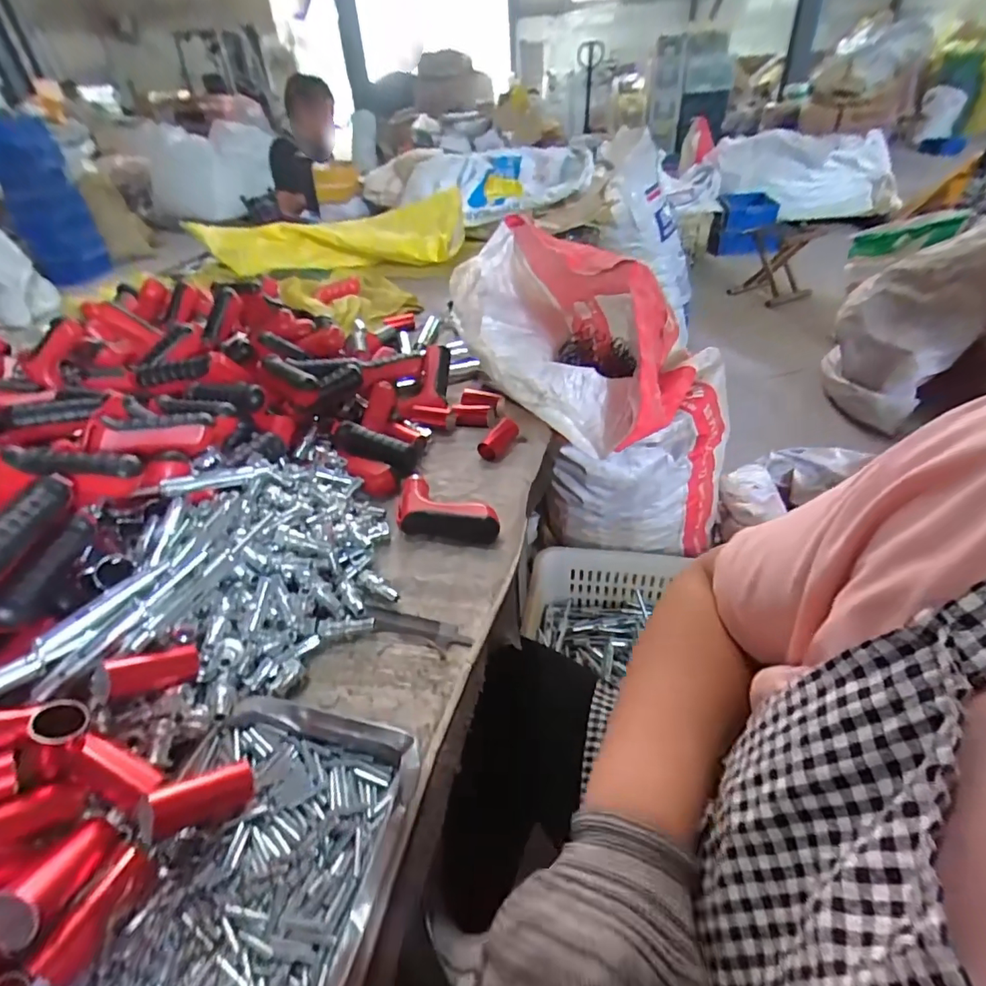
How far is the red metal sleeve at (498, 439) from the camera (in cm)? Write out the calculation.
Endpoints: (514, 420), (484, 460)
Physical size ≈ 6.7 cm
Size in pixels = √((514 − 484)² + (460 − 420)²) = 50 px
Focal length ≈ 520 px
Distance = focal length × physical size ÷ size in pixels = 520 × 6.7 ÷ 50 = 69.7 cm
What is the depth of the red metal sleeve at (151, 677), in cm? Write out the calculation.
Endpoints: (89, 686), (199, 662)
Physical size ≈ 8.5 cm
Size in pixels = √((199 − 89)² + (686 − 662)²) = 113 px
Distance = focal length × physical size ÷ size in pixels = 520 × 8.5 ÷ 113 = 39.1 cm
